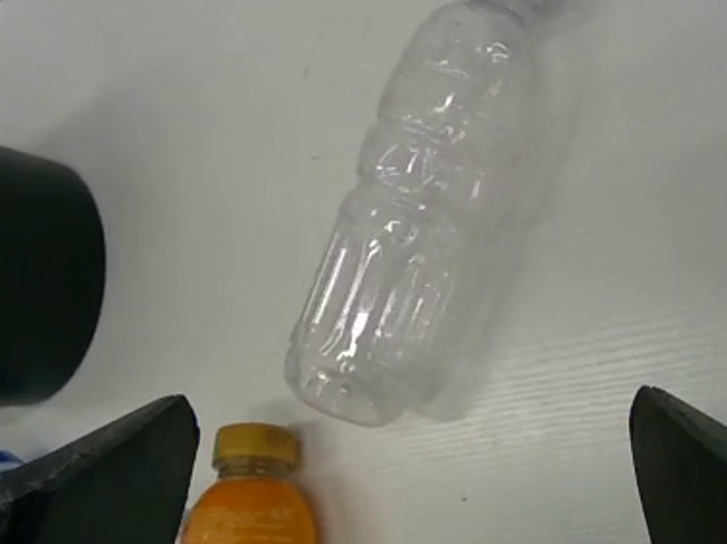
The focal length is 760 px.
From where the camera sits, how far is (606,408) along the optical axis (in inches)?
11.89

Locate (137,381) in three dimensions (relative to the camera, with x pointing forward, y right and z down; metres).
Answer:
(0.487, -0.140, 0.069)

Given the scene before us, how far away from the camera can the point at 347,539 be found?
14.65 inches

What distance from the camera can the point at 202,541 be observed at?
1.133 ft

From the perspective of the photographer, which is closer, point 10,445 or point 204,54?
point 204,54

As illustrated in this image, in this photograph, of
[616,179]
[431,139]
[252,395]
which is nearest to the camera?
[616,179]

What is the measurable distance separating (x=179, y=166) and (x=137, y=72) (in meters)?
0.087

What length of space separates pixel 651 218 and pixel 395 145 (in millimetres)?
117

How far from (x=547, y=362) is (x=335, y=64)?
204 millimetres

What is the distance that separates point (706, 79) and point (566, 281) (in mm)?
99

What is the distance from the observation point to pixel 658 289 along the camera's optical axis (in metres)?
0.296

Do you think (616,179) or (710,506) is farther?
(616,179)

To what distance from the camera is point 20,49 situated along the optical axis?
0.629 m

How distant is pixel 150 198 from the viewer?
501mm

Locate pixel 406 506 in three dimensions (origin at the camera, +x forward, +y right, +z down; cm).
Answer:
(35.4, 2.1, 11.1)

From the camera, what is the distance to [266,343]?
42.3 cm

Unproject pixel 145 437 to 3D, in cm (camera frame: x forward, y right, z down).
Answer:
(12.6, -3.5, 2.7)

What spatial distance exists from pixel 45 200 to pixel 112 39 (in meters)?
0.134

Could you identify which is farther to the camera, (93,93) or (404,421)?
(93,93)

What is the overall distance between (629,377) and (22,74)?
530 mm

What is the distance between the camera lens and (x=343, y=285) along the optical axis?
1.182 ft

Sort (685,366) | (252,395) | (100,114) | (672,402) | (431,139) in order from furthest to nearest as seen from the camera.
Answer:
(100,114) → (252,395) → (431,139) → (685,366) → (672,402)

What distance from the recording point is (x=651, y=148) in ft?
1.005
